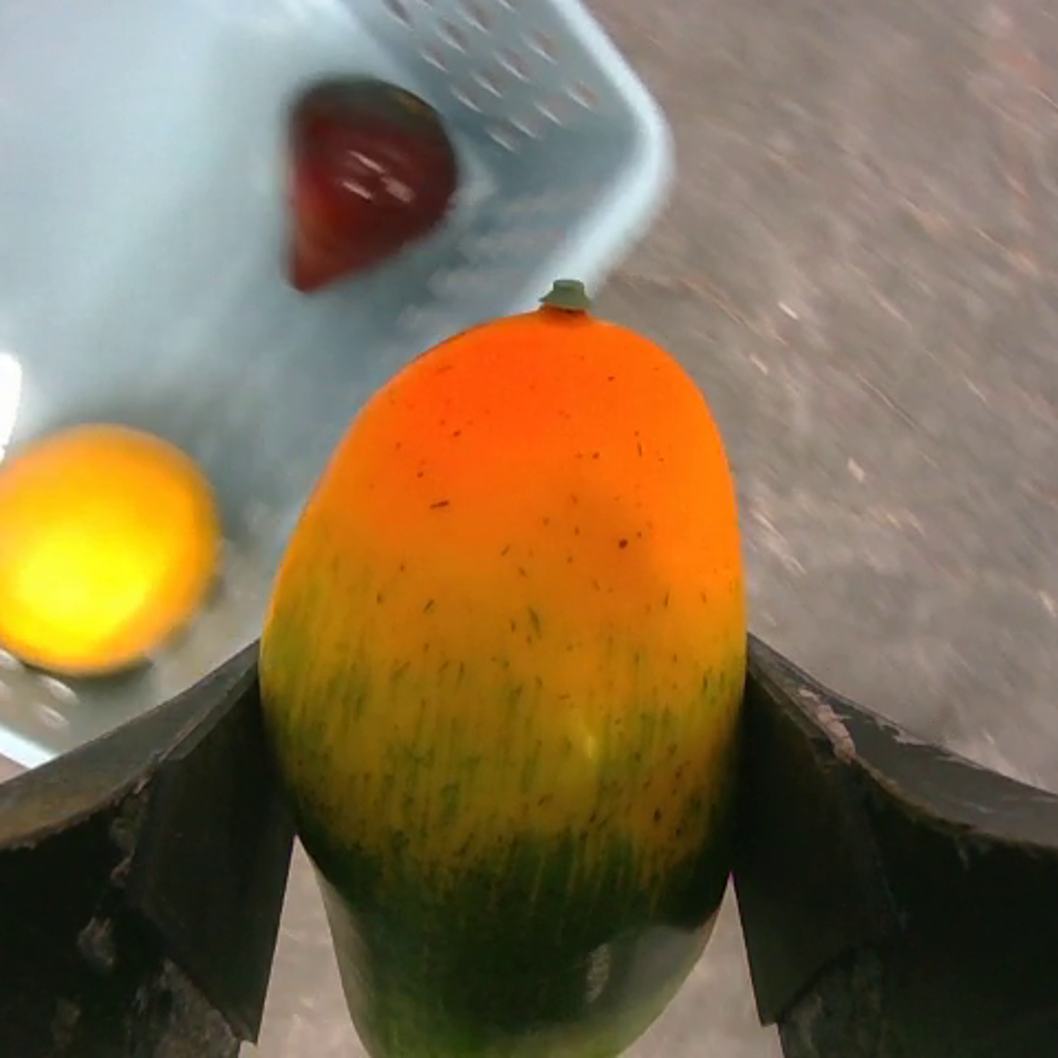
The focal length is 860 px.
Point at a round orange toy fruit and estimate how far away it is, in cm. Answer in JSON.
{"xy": [80, 556], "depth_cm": 19.4}
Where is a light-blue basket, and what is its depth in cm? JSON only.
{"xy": [47, 177], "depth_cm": 22.8}
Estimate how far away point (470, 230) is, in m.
0.270
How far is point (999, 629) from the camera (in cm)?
43.7
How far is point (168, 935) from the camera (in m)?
0.082
